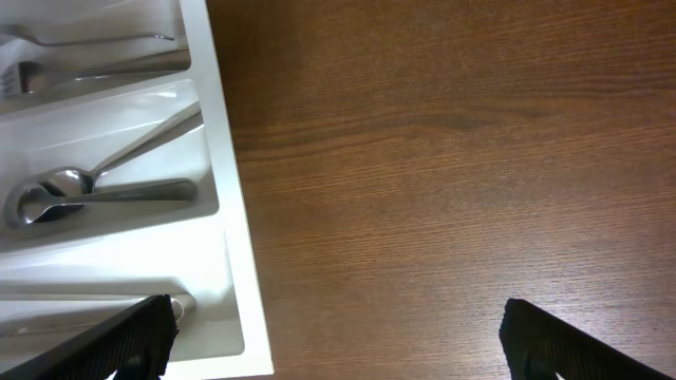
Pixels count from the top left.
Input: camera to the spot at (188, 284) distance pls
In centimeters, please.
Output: Close to 29.8 centimeters.
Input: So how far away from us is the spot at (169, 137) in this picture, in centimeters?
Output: Roughly 29.3 centimeters.
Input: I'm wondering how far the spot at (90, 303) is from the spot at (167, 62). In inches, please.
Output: Around 9.0 inches, point to point.
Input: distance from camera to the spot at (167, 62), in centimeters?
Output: The camera is 28.8 centimeters from the spot at (167, 62).
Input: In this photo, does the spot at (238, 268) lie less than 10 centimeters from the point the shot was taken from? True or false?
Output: false
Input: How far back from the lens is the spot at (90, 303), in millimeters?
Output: Close to 310 millimeters.
